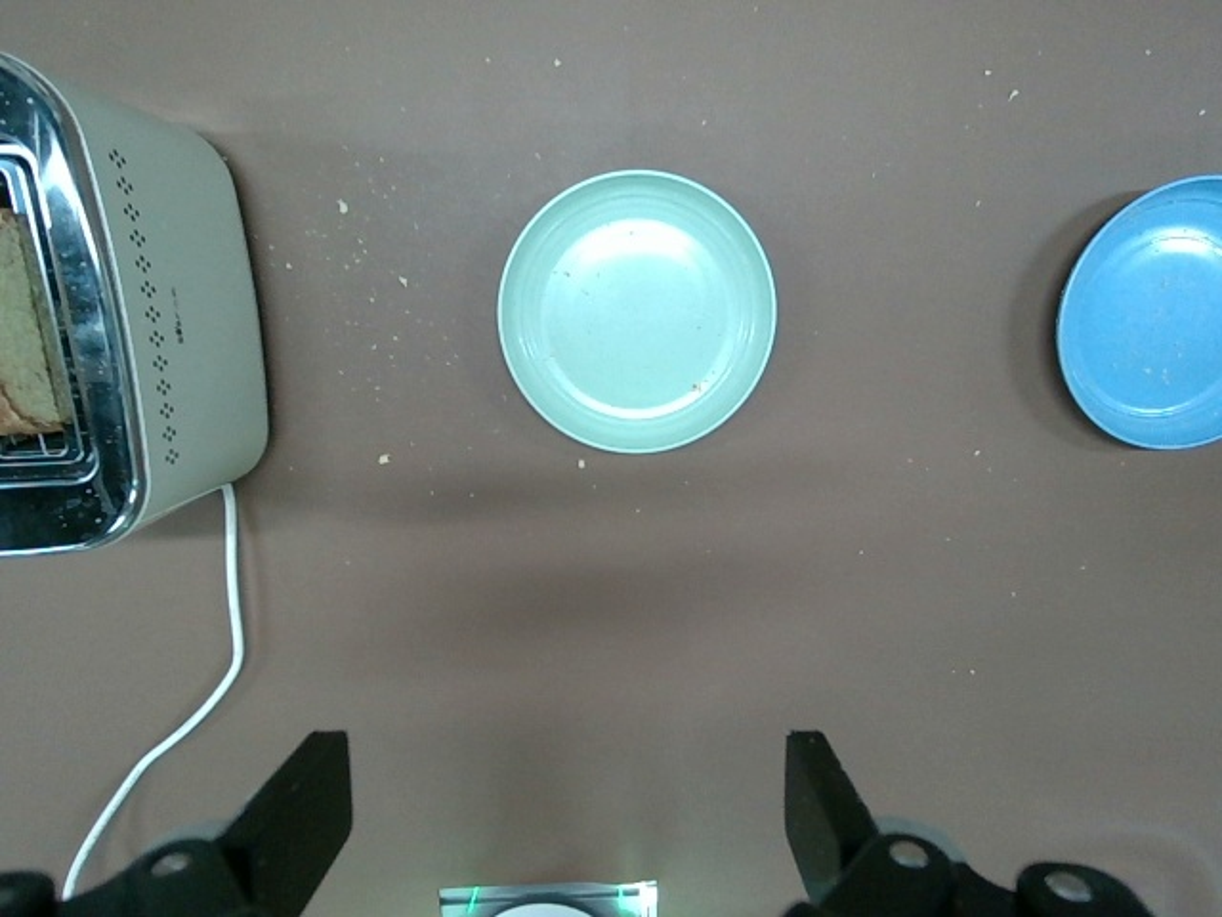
For this image, determine the depth of the toaster. Use cm. Number only.
=> 37.9
Tell which is farther away: the green plate at (638, 295) or the bread slice.
=> green plate
Let's figure out how wide the green plate at (638, 295) is. Use cm. Number only.
=> 19.9
